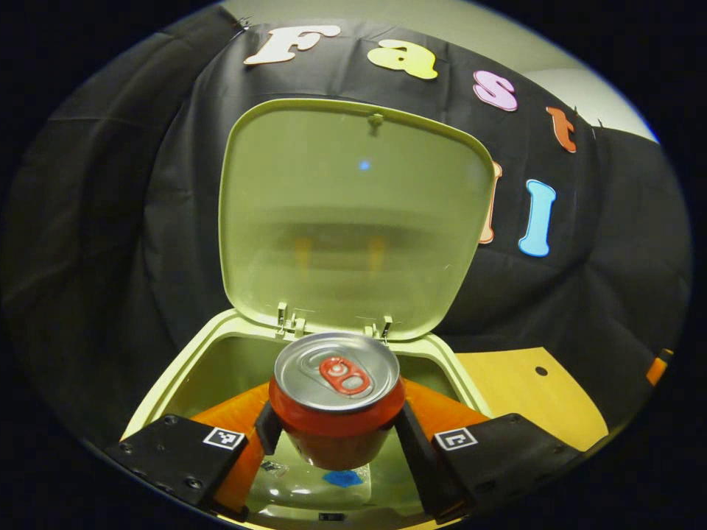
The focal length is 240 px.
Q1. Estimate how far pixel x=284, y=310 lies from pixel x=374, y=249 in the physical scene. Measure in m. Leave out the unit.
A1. 0.089

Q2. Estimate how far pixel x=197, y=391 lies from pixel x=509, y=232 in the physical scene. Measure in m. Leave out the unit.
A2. 0.767

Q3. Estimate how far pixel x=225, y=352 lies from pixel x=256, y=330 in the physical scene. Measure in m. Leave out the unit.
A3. 0.041

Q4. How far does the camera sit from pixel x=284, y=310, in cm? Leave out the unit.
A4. 17.7

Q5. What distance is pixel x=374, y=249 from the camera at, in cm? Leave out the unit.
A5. 15.8

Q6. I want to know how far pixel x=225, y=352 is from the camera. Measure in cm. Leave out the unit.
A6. 16.9

